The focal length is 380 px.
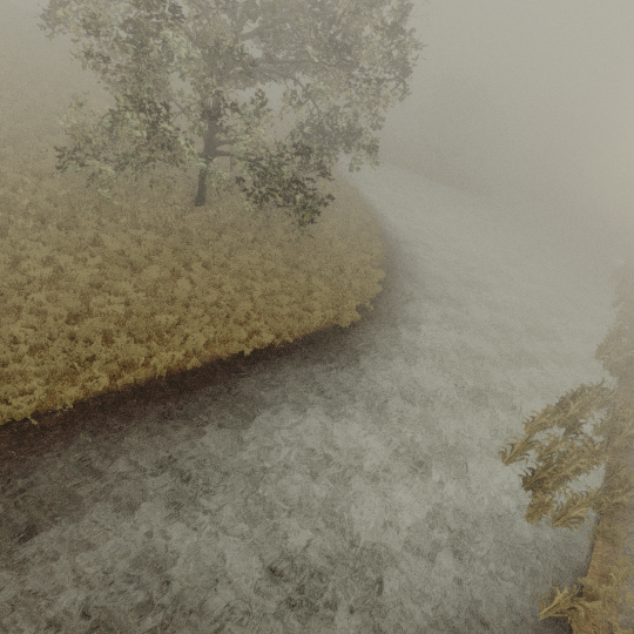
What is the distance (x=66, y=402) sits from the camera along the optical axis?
927 centimetres

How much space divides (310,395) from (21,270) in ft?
31.2

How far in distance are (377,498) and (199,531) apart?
464 centimetres

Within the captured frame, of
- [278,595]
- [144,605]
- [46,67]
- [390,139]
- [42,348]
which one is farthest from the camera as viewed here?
[390,139]

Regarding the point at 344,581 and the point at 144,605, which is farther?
the point at 344,581

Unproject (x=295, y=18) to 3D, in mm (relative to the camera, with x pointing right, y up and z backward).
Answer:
(-806, 11425, -13681)

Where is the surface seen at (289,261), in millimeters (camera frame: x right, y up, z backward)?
(-1260, 2692, -17665)

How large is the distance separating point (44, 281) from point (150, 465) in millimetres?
6925

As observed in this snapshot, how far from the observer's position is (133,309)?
12089mm

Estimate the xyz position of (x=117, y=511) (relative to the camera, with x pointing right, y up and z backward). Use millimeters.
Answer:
(-4051, -3941, -8131)

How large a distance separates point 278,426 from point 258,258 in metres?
8.12

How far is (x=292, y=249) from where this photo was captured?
18.5 metres

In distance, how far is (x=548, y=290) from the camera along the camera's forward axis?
3013cm

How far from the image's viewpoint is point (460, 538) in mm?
10386

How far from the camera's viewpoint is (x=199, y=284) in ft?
45.3

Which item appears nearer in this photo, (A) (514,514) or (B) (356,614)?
(B) (356,614)

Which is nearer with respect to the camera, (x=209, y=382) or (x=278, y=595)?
(x=278, y=595)

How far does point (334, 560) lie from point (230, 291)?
916 cm

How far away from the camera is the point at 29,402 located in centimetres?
883

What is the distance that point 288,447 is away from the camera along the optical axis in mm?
10611

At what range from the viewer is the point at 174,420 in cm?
996

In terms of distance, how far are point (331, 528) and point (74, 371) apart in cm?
755

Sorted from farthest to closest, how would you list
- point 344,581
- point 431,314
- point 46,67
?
point 46,67, point 431,314, point 344,581
